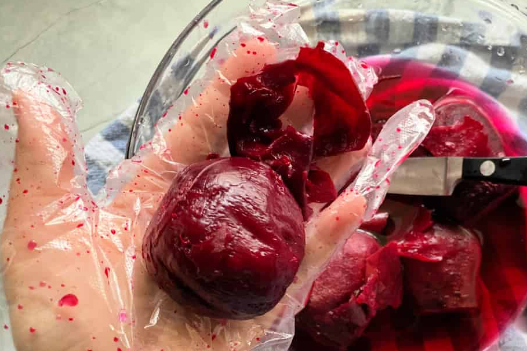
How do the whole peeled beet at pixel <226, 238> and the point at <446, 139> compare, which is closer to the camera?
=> The whole peeled beet at pixel <226, 238>
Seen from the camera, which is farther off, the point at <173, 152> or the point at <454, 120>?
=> The point at <454, 120>
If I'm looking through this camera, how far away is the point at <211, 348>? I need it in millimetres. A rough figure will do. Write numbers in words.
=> Four hundred eight millimetres
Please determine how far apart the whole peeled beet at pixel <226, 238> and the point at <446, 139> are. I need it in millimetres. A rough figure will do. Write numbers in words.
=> One hundred seventy-seven millimetres
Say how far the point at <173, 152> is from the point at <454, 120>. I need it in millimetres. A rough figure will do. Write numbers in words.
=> One hundred sixty-five millimetres
